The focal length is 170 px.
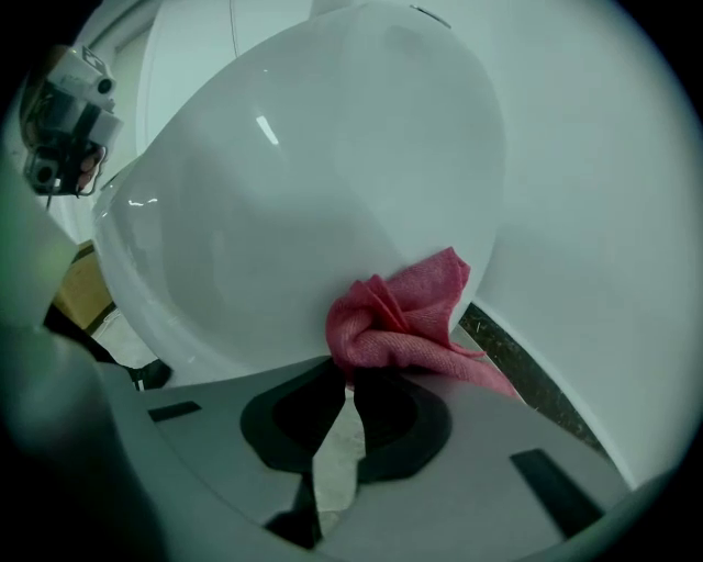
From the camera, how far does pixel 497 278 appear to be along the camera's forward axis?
31.4 centimetres

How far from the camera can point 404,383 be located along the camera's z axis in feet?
0.221

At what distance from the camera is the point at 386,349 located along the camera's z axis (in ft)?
0.276

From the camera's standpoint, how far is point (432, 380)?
69 mm

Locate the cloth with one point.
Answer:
[406,319]

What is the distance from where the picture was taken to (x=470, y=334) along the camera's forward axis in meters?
0.386

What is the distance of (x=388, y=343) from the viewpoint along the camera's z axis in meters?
0.085

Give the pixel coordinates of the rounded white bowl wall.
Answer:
(287, 198)

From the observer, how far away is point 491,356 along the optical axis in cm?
32.5
